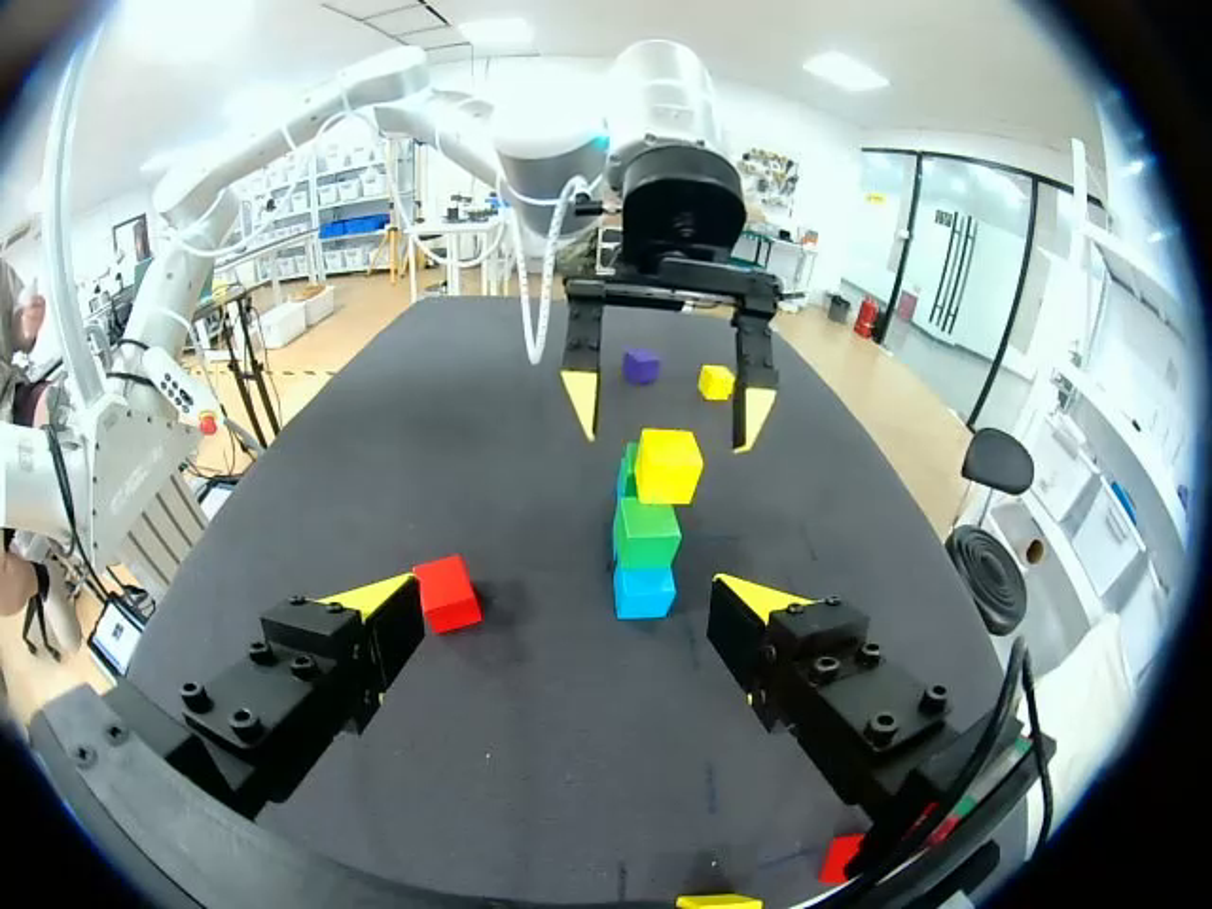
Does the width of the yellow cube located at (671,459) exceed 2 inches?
no

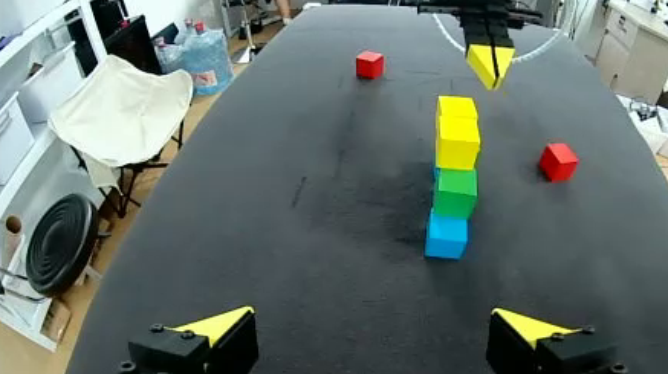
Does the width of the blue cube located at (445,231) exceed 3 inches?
no

